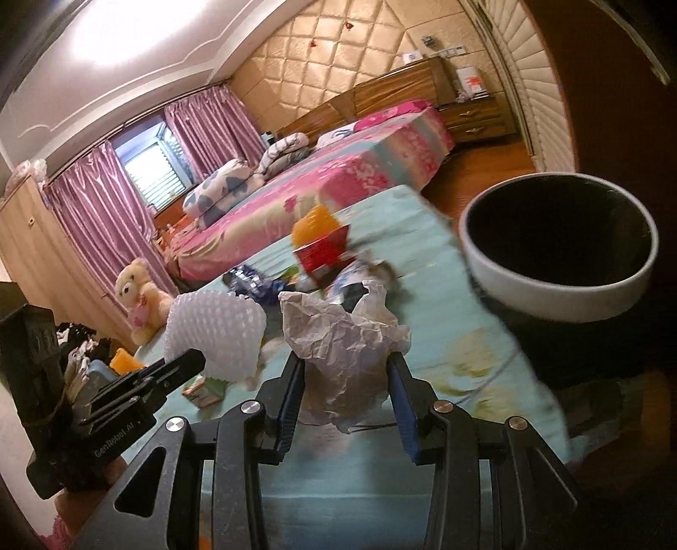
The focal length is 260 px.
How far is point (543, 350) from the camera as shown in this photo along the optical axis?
131 millimetres

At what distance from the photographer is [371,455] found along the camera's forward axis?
0.138m

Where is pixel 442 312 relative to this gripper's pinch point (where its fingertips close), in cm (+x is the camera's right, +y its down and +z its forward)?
(7.5, -2.2, 6.6)

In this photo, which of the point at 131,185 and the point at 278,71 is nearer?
the point at 131,185

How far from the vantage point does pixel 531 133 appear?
40.58 inches

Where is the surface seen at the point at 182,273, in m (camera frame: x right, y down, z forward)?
(-1.279, -0.156, 1.797)

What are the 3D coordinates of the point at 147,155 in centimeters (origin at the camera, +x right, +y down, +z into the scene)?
(-260.6, -182.6, 239.4)

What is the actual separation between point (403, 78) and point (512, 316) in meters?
2.448

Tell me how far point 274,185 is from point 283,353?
53.35 inches

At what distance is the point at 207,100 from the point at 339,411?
3603mm

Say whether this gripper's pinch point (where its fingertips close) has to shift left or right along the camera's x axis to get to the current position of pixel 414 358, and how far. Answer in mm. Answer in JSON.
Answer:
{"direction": "right", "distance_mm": 48}

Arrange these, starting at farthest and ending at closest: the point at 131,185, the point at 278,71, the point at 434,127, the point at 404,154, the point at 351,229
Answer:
1. the point at 278,71
2. the point at 131,185
3. the point at 434,127
4. the point at 404,154
5. the point at 351,229

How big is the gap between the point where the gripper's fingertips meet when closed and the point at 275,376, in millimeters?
131

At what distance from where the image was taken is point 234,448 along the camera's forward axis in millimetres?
58

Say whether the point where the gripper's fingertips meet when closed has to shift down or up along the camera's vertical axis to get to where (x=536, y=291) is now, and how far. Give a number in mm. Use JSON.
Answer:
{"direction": "up", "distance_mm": 38}

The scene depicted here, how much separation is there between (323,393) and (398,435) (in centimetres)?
6.6

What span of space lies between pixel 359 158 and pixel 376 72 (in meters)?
1.823

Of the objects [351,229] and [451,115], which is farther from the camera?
[451,115]

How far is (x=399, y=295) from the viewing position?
23.4 centimetres

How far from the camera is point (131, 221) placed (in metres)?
1.844

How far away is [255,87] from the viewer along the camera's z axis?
2383 millimetres

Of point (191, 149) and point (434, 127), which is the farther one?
point (191, 149)

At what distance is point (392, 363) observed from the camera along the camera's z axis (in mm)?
108

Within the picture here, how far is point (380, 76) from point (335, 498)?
2673 millimetres

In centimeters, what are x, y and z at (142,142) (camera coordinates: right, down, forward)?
(-262.7, -196.9, 224.0)

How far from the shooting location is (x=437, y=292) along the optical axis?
21.3cm

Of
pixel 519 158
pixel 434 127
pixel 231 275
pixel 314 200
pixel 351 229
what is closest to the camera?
pixel 231 275
